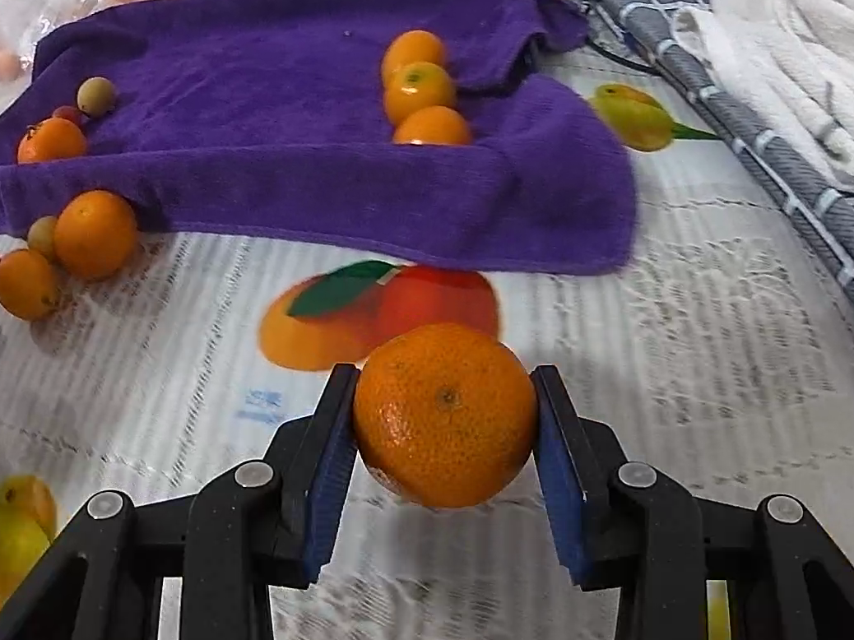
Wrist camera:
Range to the mandarin seen at (443,413)? -> The mandarin seen at (443,413) lies at roughly 3.7 in from the camera.
Could you tell me whether the mandarin seen at (443,413) would fit into a gap 3 in wide? -> yes
